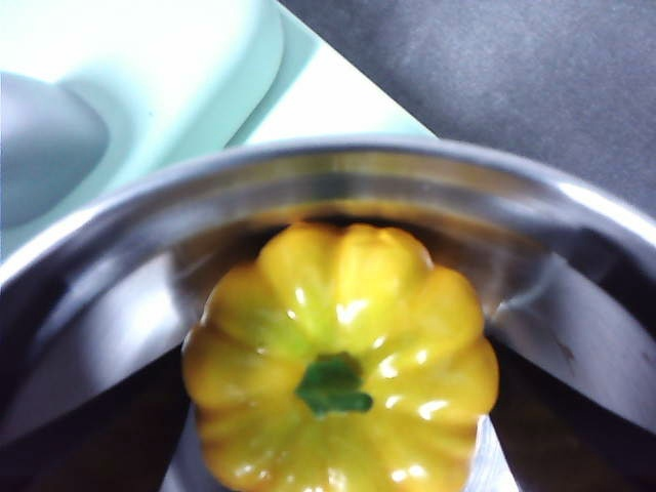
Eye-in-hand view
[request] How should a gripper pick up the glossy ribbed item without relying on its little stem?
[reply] Grip it gently around its rounded sides, since its shiny surface may be slippery.
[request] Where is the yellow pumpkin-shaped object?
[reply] Inside the shiny metal container
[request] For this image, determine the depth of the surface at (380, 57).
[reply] Its depth is about 7.9 inches.
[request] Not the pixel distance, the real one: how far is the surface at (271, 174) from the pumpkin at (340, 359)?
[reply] approx 1.9 inches
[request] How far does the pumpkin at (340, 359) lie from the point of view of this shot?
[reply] Approximately 4.3 inches.
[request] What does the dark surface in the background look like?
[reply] Plain dark grey, slightly mottled
